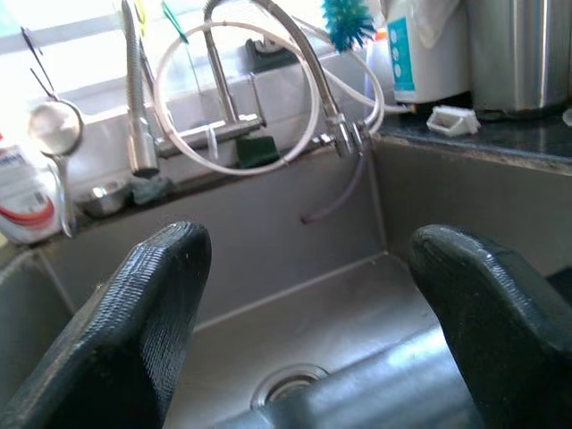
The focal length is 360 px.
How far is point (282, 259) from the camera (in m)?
0.579
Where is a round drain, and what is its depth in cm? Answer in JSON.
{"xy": [289, 380], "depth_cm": 44.9}
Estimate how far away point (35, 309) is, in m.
0.427
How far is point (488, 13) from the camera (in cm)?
40.3
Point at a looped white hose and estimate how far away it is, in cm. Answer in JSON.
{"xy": [159, 98], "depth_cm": 48.0}
